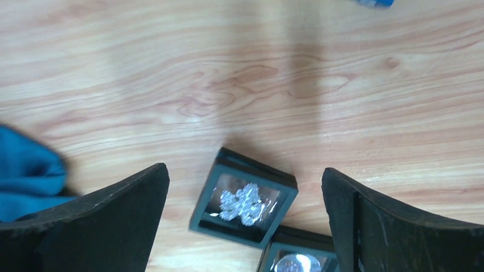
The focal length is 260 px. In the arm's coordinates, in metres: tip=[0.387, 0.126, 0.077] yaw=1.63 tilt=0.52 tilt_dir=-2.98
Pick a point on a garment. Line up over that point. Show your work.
Garment: pixel (33, 170)
Where the gripper would land: (252, 133)
Offset right in the image ≈ -0.194 m
Offset up in the image ≈ -0.035 m
Image right, in the arm's axes = (cos(yaw), sin(yaw)) = (cos(1.63), sin(1.63)) = (-0.059, 0.998)
Image up, in the arm's axes = (-sin(yaw), cos(yaw)) = (-0.998, -0.059)
Move = offset right × image right + offset up × image up = -0.194 × (-0.059, 0.998) + (-0.035) × (-0.998, -0.059) = (0.046, -0.192) m
New position = tip + move = (0.387, 0.126) + (0.046, -0.192) = (0.433, -0.066) m
Distance to move = √(0.046² + (-0.192)²) = 0.197 m
Lined up to begin with (within 0.02 m)? 0.197 ≥ 0.02, so no
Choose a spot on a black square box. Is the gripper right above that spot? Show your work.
Black square box: pixel (248, 189)
Where the gripper would land: (252, 133)
Offset right in the image ≈ -0.003 m
Offset up in the image ≈ -0.043 m
Image right, in the arm's axes = (cos(yaw), sin(yaw)) = (cos(1.63), sin(1.63)) = (-0.059, 0.998)
Image up, in the arm's axes = (-sin(yaw), cos(yaw)) = (-0.998, -0.059)
Move = offset right × image right + offset up × image up = -0.003 × (-0.059, 0.998) + (-0.043) × (-0.998, -0.059) = (0.043, 0.000) m
New position = tip + move = (0.387, 0.126) + (0.043, 0.000) = (0.430, 0.126) m
Distance to move = √(0.043² + 0.000²) = 0.043 m
Lined up (within 0.02 m)? 0.043 ≥ 0.02, so no
